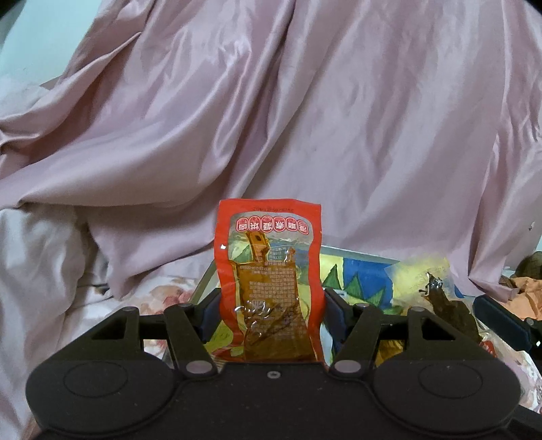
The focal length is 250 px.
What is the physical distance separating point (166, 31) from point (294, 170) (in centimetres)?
32.4

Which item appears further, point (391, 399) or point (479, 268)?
point (479, 268)

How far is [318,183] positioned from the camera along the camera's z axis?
17.44 inches

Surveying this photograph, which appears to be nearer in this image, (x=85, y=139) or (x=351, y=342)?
(x=351, y=342)

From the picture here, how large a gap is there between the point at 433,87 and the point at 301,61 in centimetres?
24.3

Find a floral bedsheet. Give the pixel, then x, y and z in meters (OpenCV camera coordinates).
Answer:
[162,290], at (-0.133, 0.069, 0.278)

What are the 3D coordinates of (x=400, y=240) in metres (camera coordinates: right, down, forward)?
(0.265, 0.015, 0.482)

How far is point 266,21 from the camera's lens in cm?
27.1

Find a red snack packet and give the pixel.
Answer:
(271, 270)

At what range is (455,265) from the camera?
513 mm

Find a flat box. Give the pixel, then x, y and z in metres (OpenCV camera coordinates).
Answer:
(358, 274), at (0.132, 0.065, 0.375)

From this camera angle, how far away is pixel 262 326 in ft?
0.395

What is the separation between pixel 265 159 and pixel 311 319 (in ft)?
1.155

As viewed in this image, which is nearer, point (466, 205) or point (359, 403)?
point (359, 403)

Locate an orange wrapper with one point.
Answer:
[528,294]

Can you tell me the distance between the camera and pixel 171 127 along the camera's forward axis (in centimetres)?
23.9

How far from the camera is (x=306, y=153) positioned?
43.2 cm

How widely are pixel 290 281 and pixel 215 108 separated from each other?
0.238 metres

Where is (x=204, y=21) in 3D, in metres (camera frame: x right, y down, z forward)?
(-0.105, -0.322, 0.274)

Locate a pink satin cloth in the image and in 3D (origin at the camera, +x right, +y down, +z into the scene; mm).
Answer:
(305, 118), at (55, -204, 416)

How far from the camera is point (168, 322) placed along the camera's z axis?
82mm

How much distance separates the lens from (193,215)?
1.187ft
